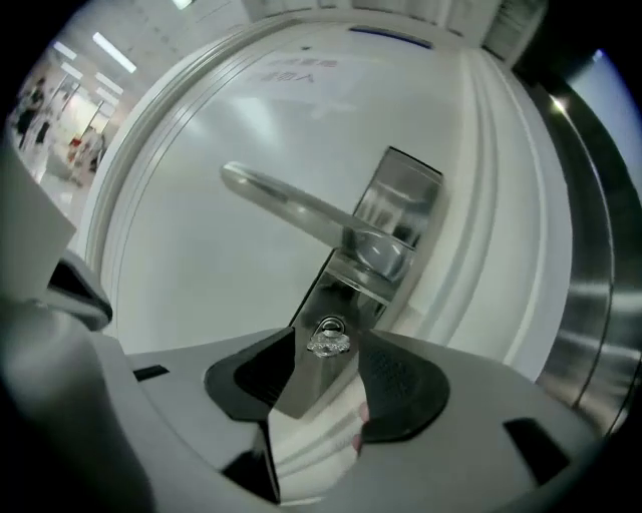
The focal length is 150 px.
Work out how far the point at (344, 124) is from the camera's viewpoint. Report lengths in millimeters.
around 154 millimetres
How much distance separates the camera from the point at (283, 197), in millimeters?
around 81 millimetres
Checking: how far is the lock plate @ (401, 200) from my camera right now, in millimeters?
around 133 millimetres
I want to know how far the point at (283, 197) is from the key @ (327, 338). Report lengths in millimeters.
around 117 millimetres
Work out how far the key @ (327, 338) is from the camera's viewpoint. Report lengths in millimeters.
around 123 millimetres
